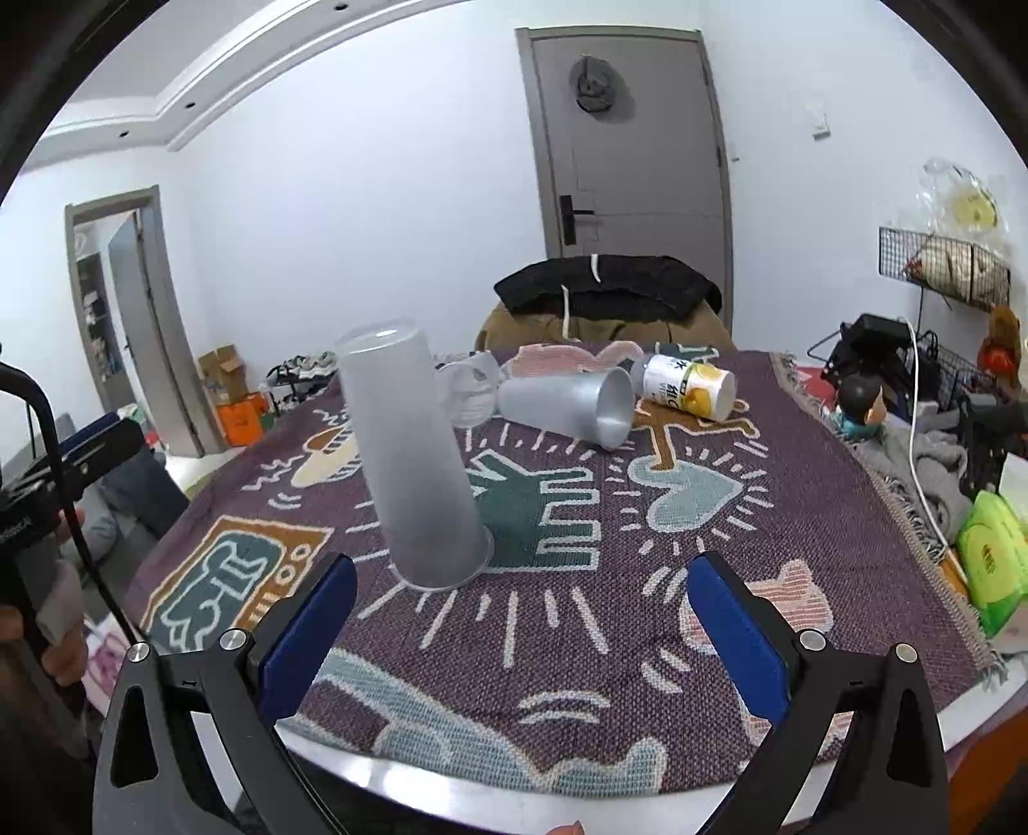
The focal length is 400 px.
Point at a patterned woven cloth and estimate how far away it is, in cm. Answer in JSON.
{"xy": [569, 670], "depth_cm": 21.0}
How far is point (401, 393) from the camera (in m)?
0.22
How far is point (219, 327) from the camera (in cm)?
203.3
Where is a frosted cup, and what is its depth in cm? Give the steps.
Position in the image: (437, 537)
Edge pixels: (363, 472), (455, 441)
Size in pixels = √((455 - 363)² + (472 - 441)²) = 97 px
Actual size ≈ 6.4 cm
Depth = focal length · actual size / size in pixels = 400 · 6.4 / 97 = 26.4 cm
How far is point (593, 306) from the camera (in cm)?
80.1
